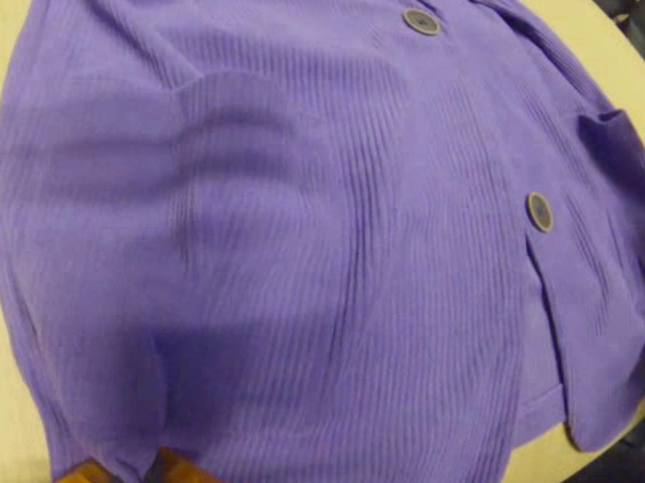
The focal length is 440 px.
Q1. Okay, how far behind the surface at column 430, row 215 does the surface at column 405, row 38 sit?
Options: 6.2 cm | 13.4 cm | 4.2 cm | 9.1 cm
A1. 4.2 cm

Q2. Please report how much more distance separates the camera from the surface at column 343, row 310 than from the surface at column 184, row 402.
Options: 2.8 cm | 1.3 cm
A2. 2.8 cm

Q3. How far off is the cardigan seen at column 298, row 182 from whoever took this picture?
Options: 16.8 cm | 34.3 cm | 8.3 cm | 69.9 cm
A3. 16.8 cm

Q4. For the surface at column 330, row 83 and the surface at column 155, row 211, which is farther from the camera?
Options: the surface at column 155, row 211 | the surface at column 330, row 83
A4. the surface at column 330, row 83

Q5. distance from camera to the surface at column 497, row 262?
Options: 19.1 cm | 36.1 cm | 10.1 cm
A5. 19.1 cm

